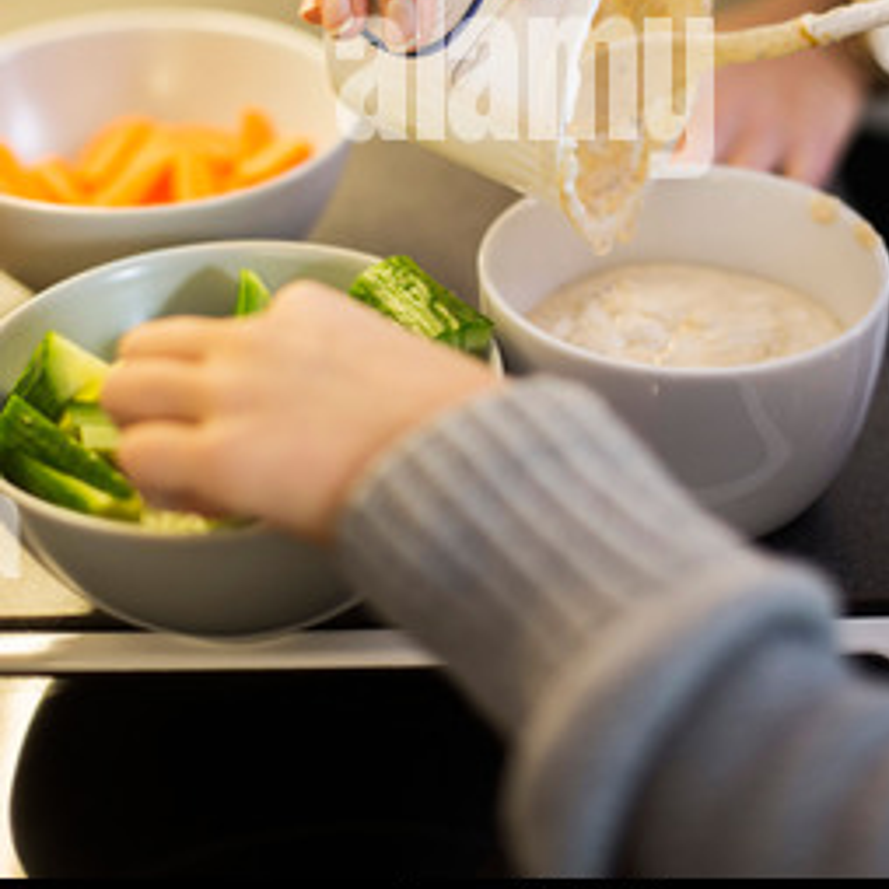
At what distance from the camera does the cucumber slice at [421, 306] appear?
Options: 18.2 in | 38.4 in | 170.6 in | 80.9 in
38.4 in
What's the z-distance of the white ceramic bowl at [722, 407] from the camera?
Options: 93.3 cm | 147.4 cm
93.3 cm
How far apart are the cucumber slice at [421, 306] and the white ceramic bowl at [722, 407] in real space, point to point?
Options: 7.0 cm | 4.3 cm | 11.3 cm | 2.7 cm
11.3 cm
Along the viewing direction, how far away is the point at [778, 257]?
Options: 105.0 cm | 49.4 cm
105.0 cm
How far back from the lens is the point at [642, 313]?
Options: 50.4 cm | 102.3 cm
102.3 cm
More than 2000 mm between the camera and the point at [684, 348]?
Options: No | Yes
No
